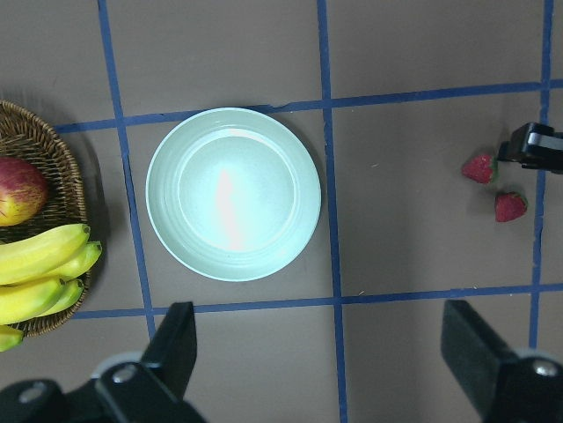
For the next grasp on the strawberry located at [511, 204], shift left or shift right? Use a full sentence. To line up with the strawberry located at [511, 204], the gripper must shift right.
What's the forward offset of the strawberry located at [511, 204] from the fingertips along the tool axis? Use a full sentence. The gripper's remaining advance to be level with the strawberry located at [511, 204] is 12 inches.
